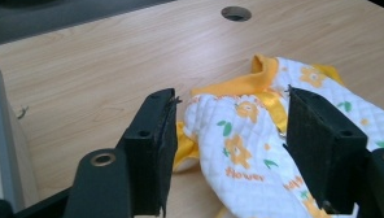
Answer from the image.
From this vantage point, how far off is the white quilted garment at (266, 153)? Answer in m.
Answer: 0.246
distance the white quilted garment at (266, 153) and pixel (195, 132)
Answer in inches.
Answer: 2.6
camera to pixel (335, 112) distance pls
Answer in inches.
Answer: 3.1
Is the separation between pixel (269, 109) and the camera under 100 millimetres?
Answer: no
